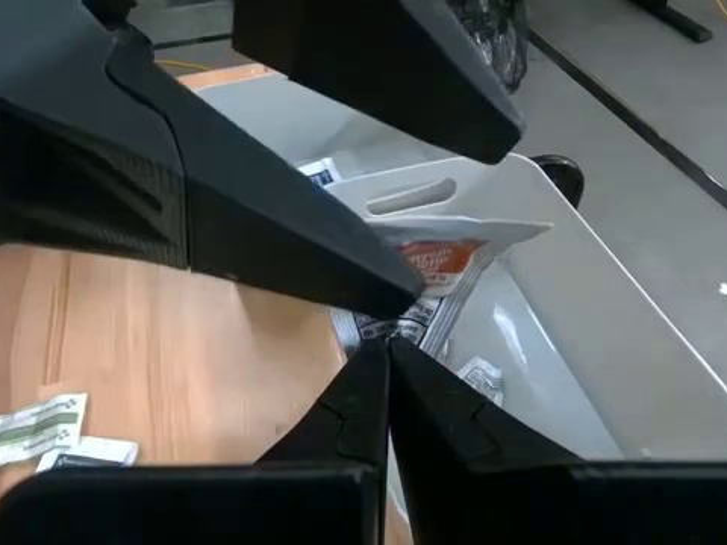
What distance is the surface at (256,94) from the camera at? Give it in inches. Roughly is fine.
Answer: It's 14 inches away.
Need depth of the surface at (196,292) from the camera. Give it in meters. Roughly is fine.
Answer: About 0.33 meters from the camera.
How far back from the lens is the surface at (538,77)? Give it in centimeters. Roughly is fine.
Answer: Somewhere near 217 centimeters.
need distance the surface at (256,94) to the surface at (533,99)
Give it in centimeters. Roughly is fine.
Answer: ~196 centimeters
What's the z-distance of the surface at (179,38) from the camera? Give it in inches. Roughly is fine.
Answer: 96 inches or so.
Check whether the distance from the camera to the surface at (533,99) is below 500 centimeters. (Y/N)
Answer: Y.
